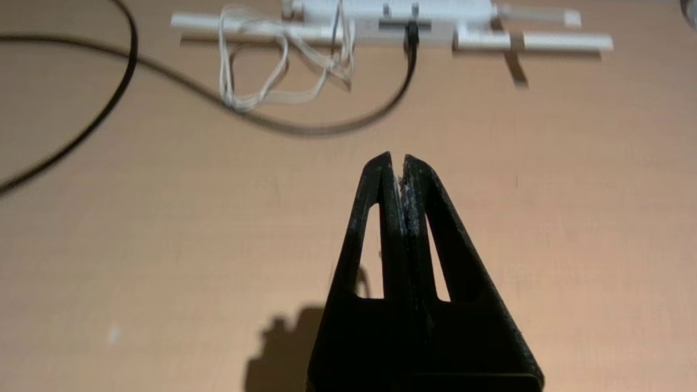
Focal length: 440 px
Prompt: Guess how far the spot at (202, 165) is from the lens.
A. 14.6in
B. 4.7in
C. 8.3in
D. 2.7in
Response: A. 14.6in

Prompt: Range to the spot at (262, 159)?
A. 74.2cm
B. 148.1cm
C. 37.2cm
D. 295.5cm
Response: C. 37.2cm

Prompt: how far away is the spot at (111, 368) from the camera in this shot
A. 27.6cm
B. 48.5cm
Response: A. 27.6cm

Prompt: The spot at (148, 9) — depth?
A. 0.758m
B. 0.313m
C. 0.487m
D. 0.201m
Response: C. 0.487m

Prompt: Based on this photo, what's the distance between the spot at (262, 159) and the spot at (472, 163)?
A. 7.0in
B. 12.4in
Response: A. 7.0in

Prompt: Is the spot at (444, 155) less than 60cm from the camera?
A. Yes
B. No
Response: A. Yes

